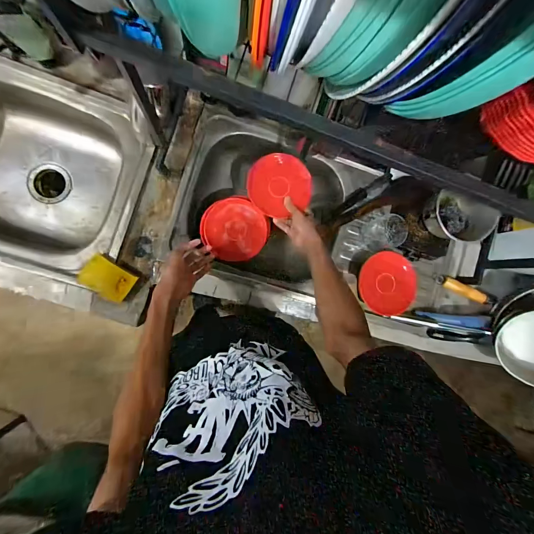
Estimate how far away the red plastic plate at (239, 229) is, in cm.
76.6
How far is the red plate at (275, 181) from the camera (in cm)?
74.1
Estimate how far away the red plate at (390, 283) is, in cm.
75.6
